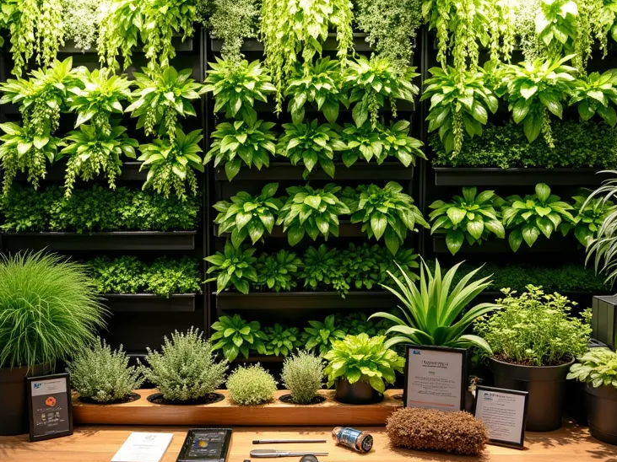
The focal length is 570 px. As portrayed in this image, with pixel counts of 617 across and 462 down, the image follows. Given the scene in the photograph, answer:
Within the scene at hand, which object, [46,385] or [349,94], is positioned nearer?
[46,385]

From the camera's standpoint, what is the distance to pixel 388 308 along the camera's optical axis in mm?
3548

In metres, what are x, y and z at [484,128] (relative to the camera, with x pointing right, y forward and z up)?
(1.06, 3.45, 0.62)

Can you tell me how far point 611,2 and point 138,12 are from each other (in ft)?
8.89

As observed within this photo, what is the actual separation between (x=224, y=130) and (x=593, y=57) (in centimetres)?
236

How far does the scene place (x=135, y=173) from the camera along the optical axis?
341 cm

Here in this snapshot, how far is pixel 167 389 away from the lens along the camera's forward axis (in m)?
2.51

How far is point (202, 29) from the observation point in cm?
337

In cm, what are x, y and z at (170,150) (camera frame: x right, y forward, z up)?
(-80, 326, 47)

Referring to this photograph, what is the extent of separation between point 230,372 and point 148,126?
161cm

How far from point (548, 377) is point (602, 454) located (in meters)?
0.31

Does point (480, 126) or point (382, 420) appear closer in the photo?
point (382, 420)

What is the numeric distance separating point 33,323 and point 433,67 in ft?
8.53

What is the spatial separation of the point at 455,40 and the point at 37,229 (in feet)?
8.89

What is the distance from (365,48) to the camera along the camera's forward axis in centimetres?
335

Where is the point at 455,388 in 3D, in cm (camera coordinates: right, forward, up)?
(59, 236, -63)

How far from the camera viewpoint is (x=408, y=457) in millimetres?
2182

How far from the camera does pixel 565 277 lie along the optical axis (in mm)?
3540

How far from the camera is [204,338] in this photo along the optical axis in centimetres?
375

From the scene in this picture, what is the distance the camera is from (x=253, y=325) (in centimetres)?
344

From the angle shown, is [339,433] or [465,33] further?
[465,33]
